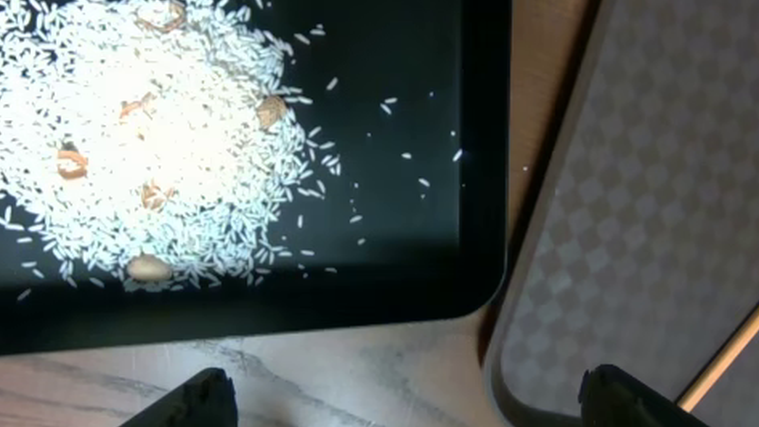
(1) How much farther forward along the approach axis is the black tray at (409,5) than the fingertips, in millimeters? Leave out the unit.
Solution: 191
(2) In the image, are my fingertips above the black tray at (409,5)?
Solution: no
